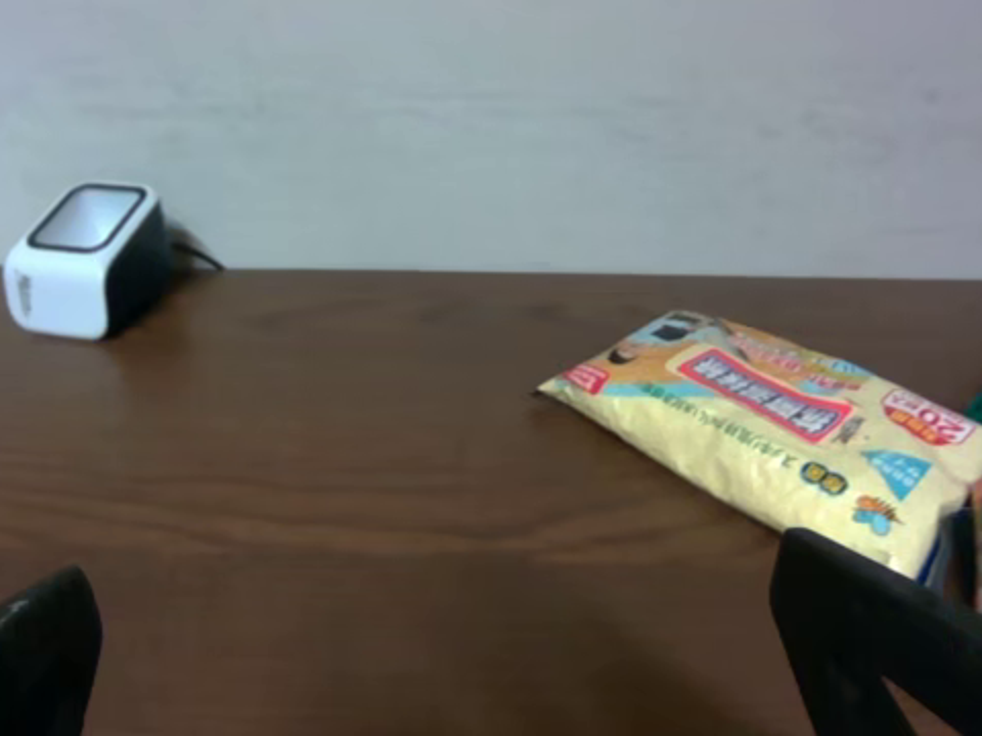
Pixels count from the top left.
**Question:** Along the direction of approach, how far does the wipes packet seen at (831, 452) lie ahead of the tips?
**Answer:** 20.6 centimeters.

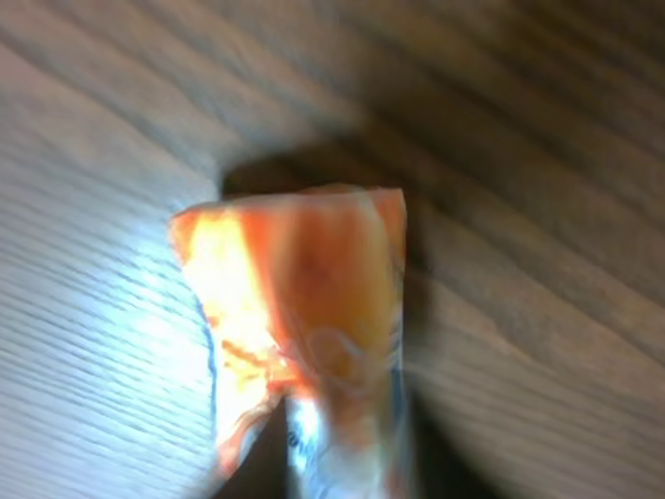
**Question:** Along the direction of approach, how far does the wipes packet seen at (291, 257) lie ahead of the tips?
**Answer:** 1.7 centimeters.

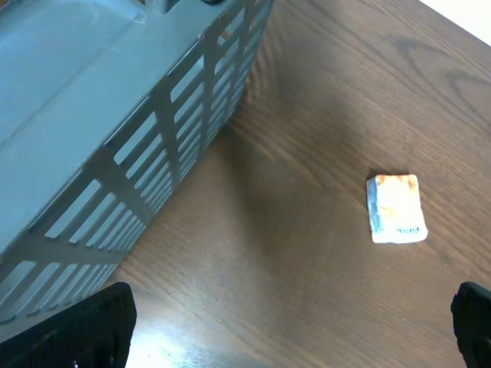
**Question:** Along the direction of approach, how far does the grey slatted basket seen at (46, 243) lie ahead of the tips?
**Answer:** 3.5 centimeters.

